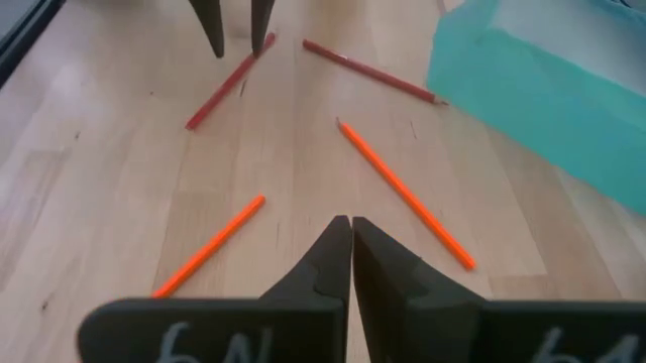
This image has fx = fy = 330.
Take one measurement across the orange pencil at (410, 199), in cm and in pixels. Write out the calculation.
Real size ≈ 17.1 cm
Endpoints: (337, 120), (473, 267)
Apparent size = √((473 − 337)² + (267 − 120)²) = 200 px
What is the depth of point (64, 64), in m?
0.345
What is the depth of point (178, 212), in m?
0.252
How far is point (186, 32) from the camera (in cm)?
38.5
